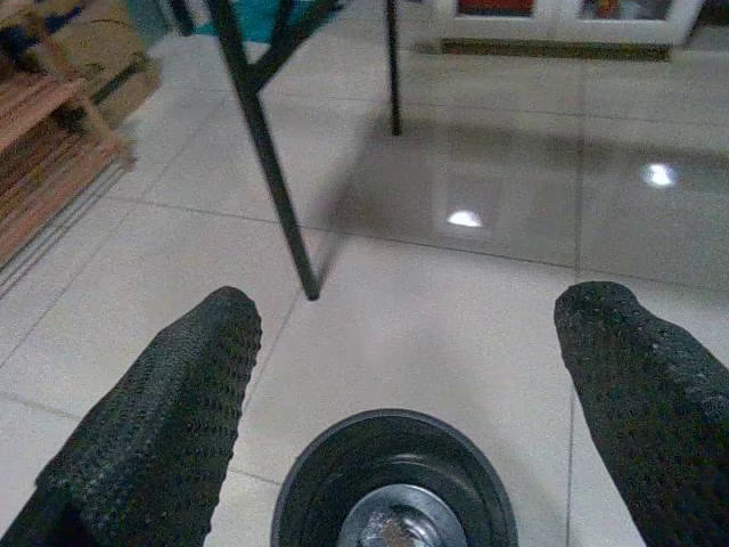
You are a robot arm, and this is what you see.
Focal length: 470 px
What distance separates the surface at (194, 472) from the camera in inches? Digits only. 2.7
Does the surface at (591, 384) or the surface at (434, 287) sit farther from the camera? surface at (434, 287)
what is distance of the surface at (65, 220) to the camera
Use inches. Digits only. 43.5
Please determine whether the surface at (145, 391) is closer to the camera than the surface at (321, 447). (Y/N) Y
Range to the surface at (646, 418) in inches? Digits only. 2.8
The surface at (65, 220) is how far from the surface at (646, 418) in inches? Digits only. 51.5
